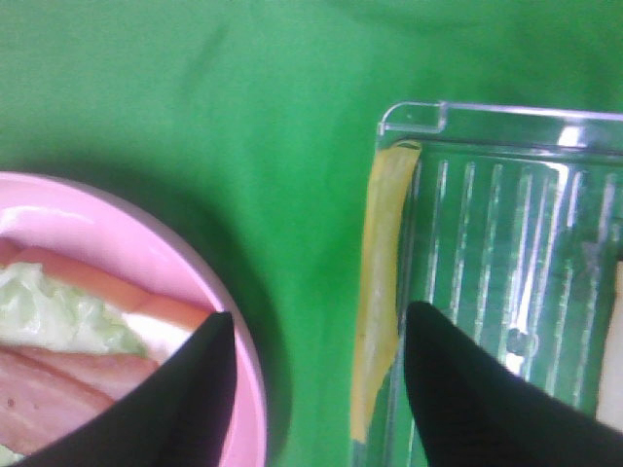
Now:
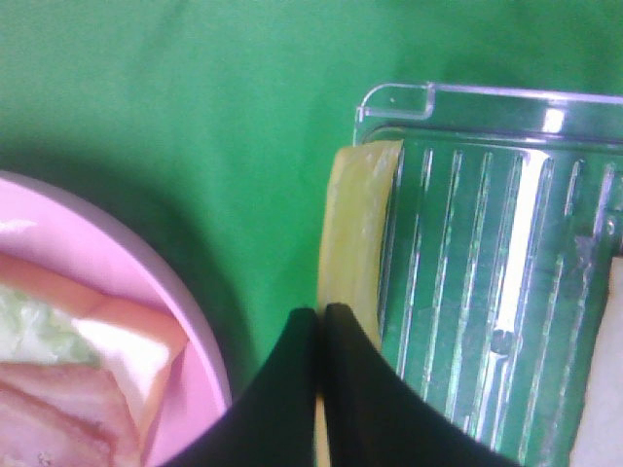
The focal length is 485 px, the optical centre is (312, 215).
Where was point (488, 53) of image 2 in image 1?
[497, 73]
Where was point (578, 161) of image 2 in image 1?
[581, 173]
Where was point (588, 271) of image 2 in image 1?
[595, 275]
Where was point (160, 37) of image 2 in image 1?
[202, 62]
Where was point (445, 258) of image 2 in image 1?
[461, 262]
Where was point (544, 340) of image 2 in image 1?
[557, 340]
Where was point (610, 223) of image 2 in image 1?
[614, 230]
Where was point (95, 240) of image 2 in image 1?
[142, 243]
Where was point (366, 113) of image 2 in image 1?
[386, 127]
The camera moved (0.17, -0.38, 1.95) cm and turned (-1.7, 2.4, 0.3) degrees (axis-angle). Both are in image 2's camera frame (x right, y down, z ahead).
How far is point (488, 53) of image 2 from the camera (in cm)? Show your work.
In image 1: (497, 73)
Lens distortion: small
Corrected for the turn = (497, 73) rotated by (1.7, -2.4, -0.3) degrees = (475, 59)
Shift in x = 475 - 488 = -13 px
Pixels from centre = 475 - 312 = 163 px
Depth = (focal length × move right - pixels from centre × move ahead) / shift = (485 × 0.17 - 163 × 1.95) / (-13) = (82.45 - 317.85) / (-13) = -235.4 / (-13) = 18.1 cm
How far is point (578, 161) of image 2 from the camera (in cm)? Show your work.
In image 1: (581, 173)
Lens distortion: small
Corrected for the turn = (581, 173) rotated by (1.7, -2.4, -0.3) degrees = (556, 158)
Shift in x = 556 - 578 = -22 px
Pixels from centre = 556 - 312 = 244 px
Depth = (focal length × move right - pixels from centre × move ahead) / shift = (485 × 0.17 - 244 × 1.95) / (-22) = (82.45 - 475.8) / (-22) = -393.35 / (-22) = 17.9 cm
